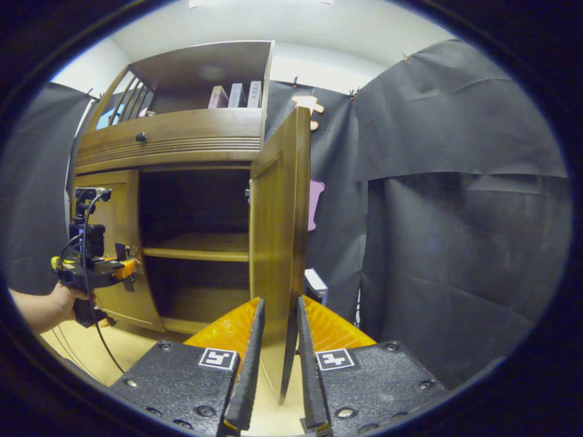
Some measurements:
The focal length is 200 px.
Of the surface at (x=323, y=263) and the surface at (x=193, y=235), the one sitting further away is the surface at (x=323, y=263).
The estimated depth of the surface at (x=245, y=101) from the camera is 61.3 cm.
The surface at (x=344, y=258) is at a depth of 108.8 cm.
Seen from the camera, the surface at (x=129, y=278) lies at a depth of 32.7 cm.
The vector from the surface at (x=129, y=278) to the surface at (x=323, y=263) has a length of 96.1 cm.
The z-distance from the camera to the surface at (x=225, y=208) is 69.2 cm.
